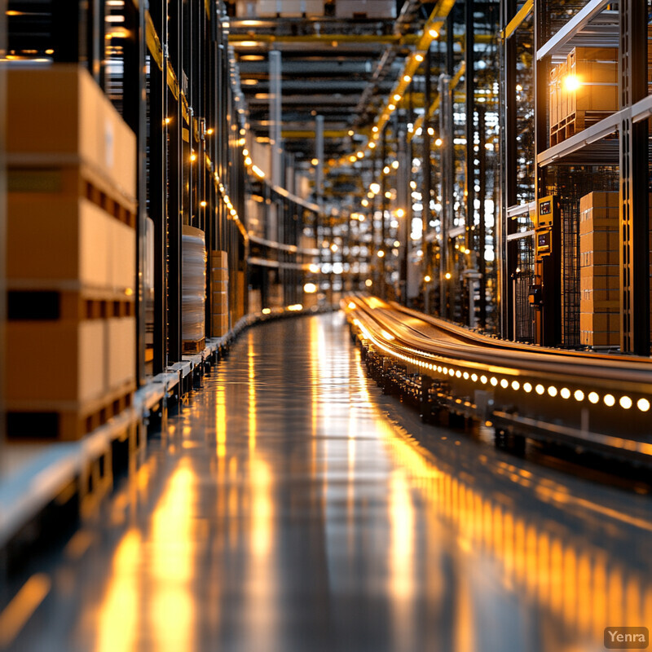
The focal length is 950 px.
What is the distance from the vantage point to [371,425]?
8742 mm

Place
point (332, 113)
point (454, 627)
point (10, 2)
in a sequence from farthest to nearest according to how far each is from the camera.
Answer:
point (332, 113) > point (10, 2) > point (454, 627)

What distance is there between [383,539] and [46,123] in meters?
2.52

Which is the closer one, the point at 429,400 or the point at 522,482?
the point at 522,482

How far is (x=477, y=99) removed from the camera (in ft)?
73.6

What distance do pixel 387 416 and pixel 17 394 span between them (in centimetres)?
543

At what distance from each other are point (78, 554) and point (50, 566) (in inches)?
8.3

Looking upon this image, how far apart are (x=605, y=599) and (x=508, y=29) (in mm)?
15987

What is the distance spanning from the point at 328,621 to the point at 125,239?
3.29 metres

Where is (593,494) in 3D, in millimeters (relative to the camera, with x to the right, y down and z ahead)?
(1570, 987, 5590)

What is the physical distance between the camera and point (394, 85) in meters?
36.1

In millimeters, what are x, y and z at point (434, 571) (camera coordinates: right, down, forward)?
(454, 1024, 3975)

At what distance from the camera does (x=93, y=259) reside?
4809 mm

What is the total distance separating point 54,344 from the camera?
14.8ft

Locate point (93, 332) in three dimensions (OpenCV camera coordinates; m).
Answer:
(-1.19, 0.03, 4.89)

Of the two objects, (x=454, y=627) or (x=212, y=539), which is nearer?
(x=454, y=627)

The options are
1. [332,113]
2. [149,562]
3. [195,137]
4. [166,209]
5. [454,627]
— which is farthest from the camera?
[332,113]

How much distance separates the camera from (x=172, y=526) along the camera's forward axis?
473cm

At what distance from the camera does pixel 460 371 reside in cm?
870

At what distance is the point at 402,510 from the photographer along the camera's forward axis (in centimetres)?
516

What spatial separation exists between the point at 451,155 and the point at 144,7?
17.3 m

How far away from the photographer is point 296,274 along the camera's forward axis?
170 feet

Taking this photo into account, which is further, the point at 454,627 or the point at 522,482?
the point at 522,482
